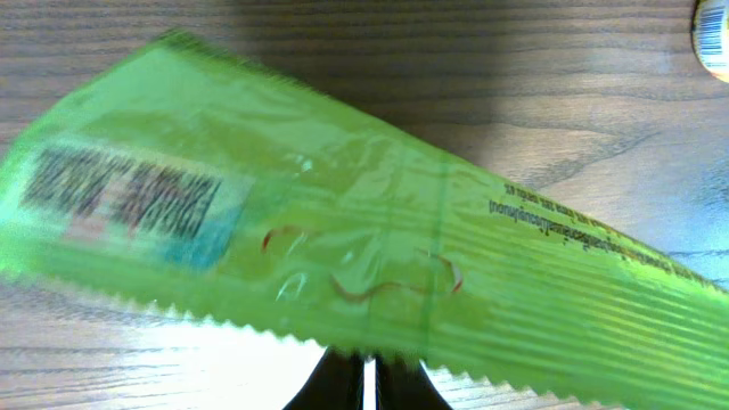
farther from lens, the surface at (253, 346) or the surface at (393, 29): The surface at (253, 346).
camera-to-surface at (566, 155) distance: 165 millimetres.
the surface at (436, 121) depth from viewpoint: 153 millimetres.
